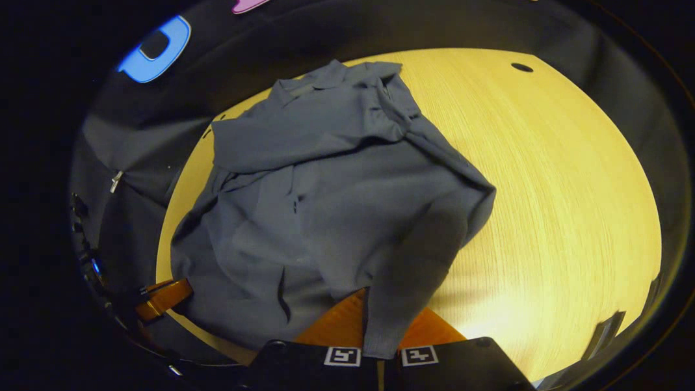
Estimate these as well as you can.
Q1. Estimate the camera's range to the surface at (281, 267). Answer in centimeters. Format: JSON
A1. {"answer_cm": 22.1}

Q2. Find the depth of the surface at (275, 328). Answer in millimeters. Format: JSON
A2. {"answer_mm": 175}

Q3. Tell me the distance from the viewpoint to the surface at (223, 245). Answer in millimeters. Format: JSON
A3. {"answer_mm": 245}

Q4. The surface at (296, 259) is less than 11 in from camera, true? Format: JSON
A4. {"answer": true}

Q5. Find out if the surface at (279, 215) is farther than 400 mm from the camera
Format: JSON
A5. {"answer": false}

